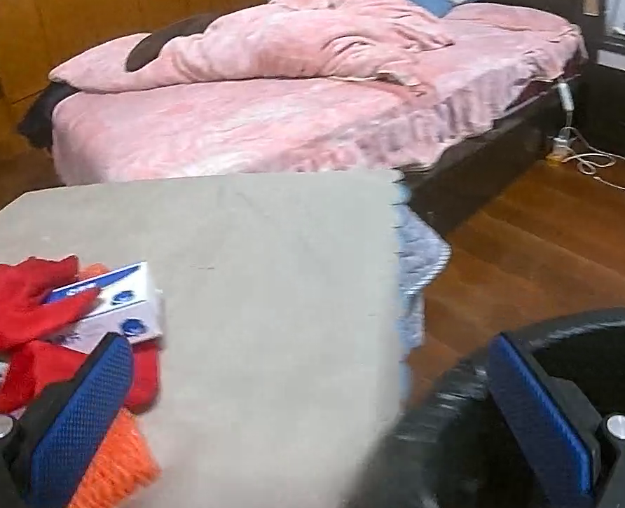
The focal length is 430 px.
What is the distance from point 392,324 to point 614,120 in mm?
1679

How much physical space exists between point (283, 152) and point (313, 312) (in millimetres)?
493

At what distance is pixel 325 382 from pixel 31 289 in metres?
0.213

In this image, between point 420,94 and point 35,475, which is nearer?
point 35,475

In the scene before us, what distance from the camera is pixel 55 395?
0.078m

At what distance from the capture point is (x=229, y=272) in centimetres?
35.8

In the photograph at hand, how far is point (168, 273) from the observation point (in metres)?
0.367

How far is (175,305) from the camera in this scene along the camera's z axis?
33.2 cm

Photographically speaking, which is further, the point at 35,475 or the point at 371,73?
the point at 371,73

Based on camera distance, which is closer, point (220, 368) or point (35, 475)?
point (35, 475)

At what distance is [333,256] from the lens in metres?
0.362

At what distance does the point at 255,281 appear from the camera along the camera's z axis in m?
0.344

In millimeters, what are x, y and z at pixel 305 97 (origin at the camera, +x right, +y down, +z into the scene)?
(-15, -346, 907)

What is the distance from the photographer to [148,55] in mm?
1229

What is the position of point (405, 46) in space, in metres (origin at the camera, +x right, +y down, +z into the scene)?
(0.254, -0.557, 1.048)

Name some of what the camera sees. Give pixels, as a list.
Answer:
- orange net (113, 467)

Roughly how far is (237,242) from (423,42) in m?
1.045

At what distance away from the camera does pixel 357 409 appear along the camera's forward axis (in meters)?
0.240
